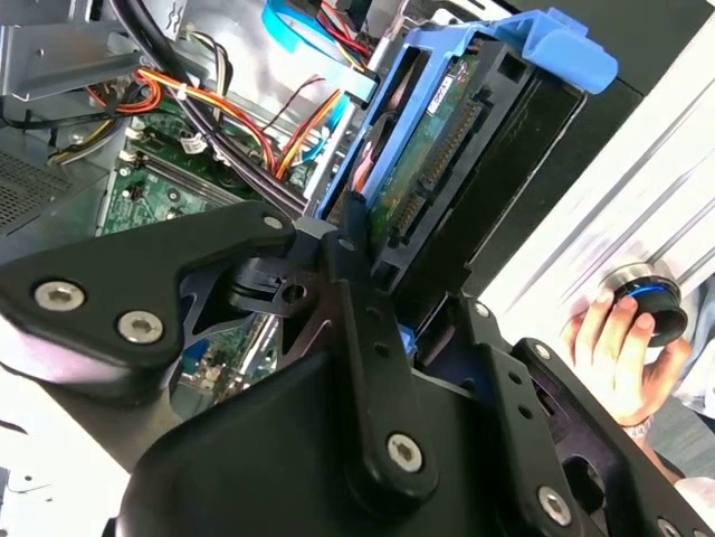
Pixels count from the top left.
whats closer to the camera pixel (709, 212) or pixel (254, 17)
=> Pixel (254, 17)
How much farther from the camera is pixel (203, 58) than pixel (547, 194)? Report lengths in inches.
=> 5.4 inches
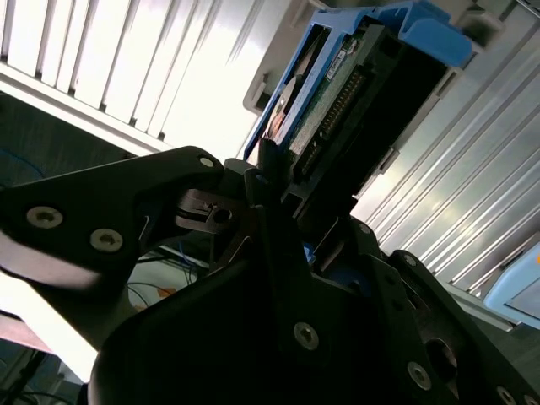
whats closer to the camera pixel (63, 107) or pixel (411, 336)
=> Pixel (411, 336)
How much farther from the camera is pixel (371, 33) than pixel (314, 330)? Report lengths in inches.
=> 1.4 inches
